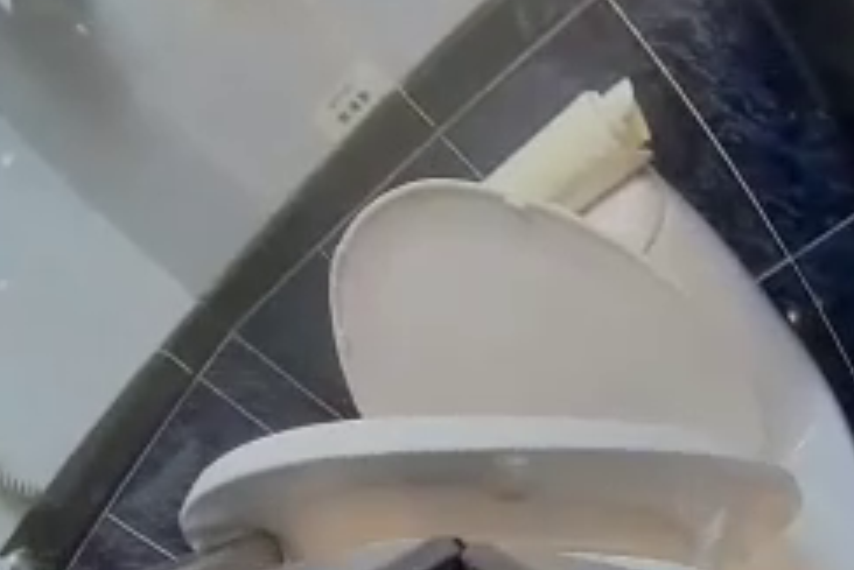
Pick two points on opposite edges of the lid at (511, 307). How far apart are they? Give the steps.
Physical size ≈ 33.0 cm
Edge pixels: (330, 290), (713, 327)
Size in the image = √((713 - 330)² + (327 - 290)²) = 385 px
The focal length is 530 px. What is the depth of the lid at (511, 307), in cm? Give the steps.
Depth = focal length × physical size / size in the image = 530 × 33.0 / 385 = 45.4 cm
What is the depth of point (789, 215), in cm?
57.7
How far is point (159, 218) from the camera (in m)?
0.682
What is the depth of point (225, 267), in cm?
71.4
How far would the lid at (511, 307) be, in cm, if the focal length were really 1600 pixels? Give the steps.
Depth = focal length × physical size / size in the image = 1600 × 33.0 / 385 = 137.1 cm
